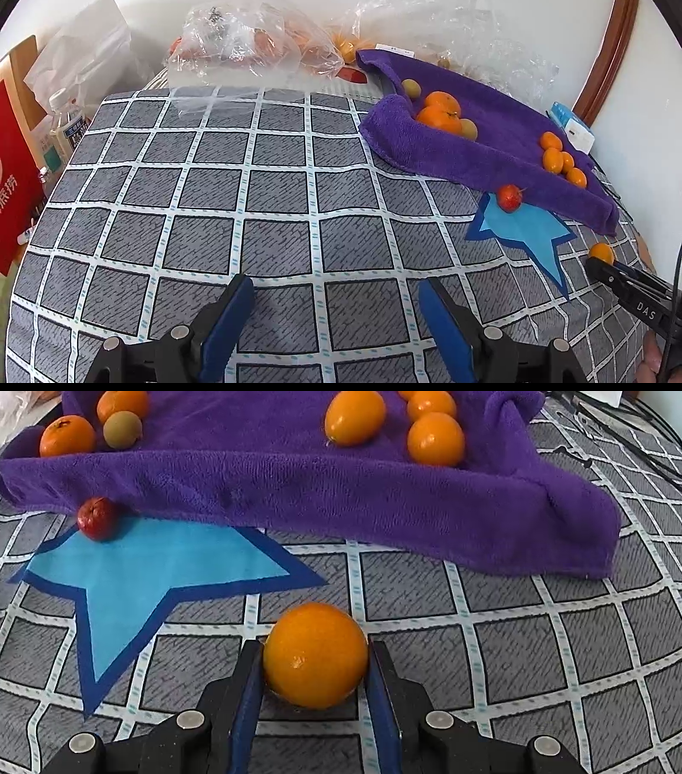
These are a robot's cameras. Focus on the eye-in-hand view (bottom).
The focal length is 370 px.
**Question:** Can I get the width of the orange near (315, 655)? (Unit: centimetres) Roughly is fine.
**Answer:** 3cm

